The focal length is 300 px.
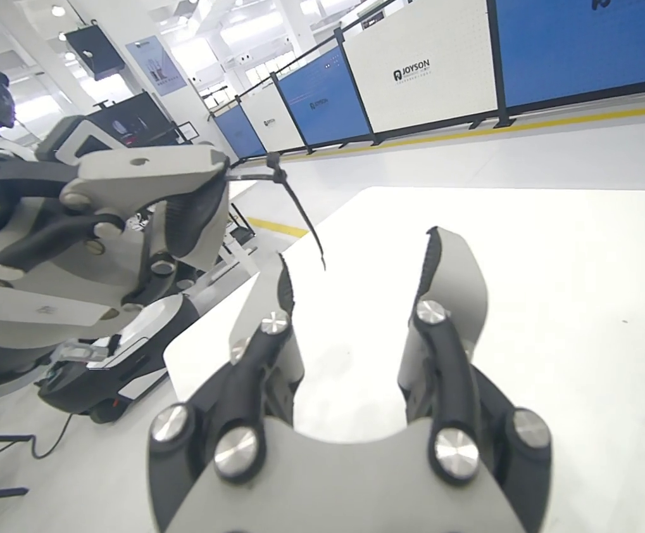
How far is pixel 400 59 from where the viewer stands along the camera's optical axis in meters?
2.23

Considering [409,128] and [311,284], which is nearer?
[311,284]

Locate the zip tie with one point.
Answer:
[298,210]

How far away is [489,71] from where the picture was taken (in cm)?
186.4

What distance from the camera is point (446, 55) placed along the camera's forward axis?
1.99m

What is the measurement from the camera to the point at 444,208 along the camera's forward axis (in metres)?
0.49

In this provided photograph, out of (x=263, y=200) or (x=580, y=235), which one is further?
(x=263, y=200)

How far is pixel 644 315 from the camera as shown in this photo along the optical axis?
0.22 meters

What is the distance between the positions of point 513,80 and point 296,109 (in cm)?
237.8

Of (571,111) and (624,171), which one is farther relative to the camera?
(571,111)

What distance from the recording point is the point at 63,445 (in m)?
1.79

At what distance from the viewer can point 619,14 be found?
1.28 meters

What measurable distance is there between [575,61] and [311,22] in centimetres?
545.7

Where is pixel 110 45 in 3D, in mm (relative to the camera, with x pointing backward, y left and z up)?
(-4402, 3021, 3221)

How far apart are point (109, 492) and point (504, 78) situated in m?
3.24

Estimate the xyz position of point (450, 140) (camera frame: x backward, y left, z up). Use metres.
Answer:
(-2.174, -1.072, 1.031)

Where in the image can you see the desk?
[580, 285]

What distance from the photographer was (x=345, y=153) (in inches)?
122.73

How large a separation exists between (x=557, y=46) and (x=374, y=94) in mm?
1467
